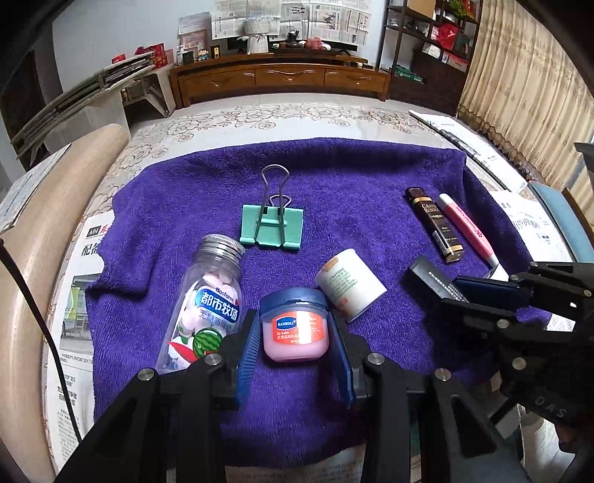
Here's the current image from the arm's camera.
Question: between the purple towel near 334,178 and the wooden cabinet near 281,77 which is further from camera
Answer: The farther one is the wooden cabinet.

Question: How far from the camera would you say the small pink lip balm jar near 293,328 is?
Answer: Maybe 10.6 cm.

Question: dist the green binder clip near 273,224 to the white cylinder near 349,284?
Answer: I'd say 6.6 cm.

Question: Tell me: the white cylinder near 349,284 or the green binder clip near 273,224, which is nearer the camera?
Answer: It's the white cylinder.

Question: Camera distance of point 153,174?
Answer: 15.8 cm or so.

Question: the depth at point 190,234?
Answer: Depth: 15.9 cm.

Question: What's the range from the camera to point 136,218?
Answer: Depth: 13.4 cm.

